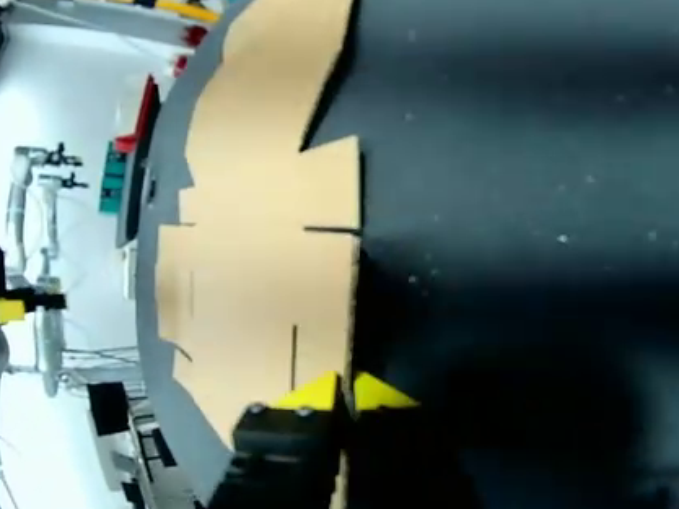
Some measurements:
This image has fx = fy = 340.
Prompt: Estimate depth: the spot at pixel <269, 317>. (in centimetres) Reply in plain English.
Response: I'd estimate 18.4 centimetres.

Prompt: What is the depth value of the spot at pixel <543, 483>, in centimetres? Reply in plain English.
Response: That's 7.0 centimetres.

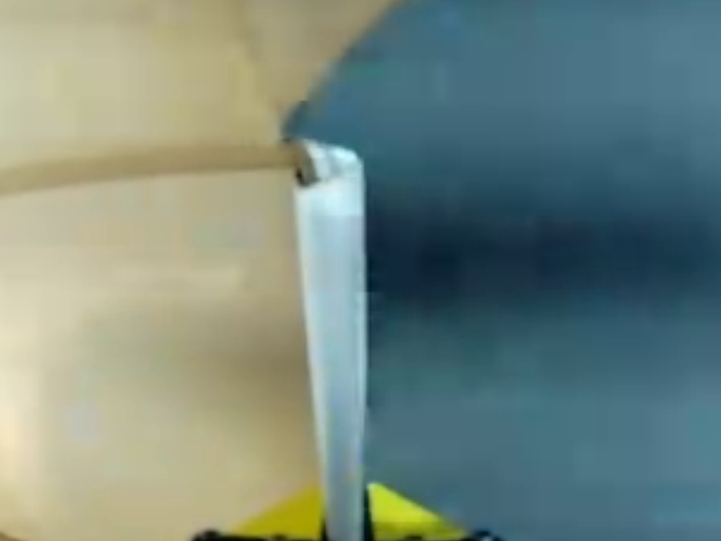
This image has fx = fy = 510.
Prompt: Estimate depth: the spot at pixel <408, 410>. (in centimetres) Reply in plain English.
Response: I'd estimate 11.0 centimetres.

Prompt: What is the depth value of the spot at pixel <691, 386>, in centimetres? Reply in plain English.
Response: That's 10.0 centimetres.

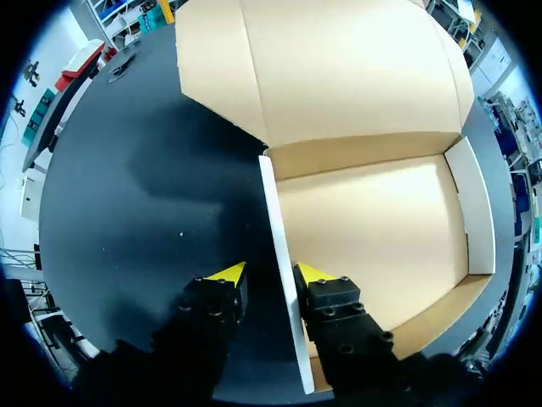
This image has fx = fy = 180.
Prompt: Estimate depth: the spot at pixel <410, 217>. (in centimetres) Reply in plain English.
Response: I'd estimate 10.9 centimetres.

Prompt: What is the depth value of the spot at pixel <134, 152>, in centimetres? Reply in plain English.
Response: That's 13.2 centimetres.

